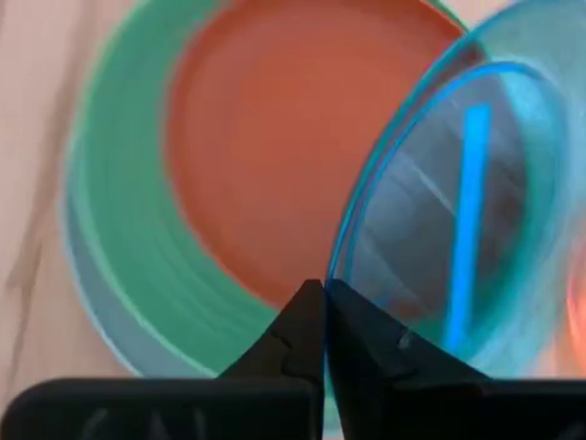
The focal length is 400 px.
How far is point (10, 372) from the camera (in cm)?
20.5
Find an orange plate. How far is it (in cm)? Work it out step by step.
Position in the image: (301, 68)
Endpoints: (182, 59), (361, 161)
Apparent span = sqrt((361 - 182)^2 + (161 - 59)^2) = 206 px
Physical span ≈ 11.4 cm
Depth = focal length * physical span / apparent span = 400 * 11.4 / 206 = 22.1 cm
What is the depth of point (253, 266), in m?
0.221
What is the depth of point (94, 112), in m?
0.200
